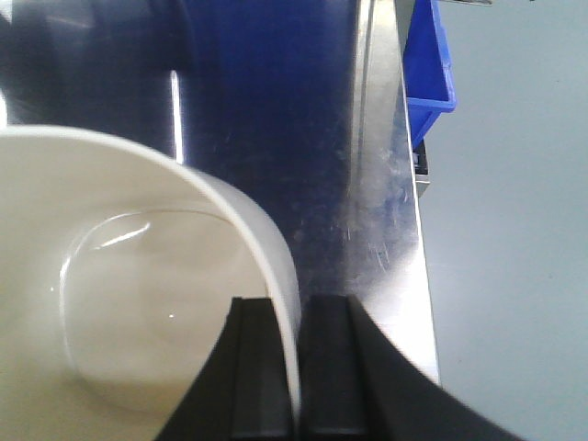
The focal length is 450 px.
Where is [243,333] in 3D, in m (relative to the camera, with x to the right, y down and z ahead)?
(-0.010, 0.027, 0.094)

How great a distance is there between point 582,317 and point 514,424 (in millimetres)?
282

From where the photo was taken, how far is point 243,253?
17.2 centimetres

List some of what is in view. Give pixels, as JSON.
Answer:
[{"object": "bin", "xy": [427, 78]}]

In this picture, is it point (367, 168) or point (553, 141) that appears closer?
point (367, 168)

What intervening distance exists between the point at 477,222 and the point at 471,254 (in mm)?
86

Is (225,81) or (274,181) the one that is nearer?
(274,181)

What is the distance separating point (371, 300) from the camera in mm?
307

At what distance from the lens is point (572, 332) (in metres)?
1.03

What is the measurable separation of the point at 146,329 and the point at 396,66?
0.31 m

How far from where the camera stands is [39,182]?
13.4 cm

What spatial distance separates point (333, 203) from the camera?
1.114ft

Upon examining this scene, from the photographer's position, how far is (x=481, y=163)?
3.937 feet

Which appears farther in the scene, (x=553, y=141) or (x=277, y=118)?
(x=553, y=141)

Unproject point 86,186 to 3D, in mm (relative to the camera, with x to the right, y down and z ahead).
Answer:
(-65, -6, 143)

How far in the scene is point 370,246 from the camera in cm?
32.2

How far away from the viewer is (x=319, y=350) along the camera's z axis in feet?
0.30

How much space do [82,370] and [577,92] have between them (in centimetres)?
150.5
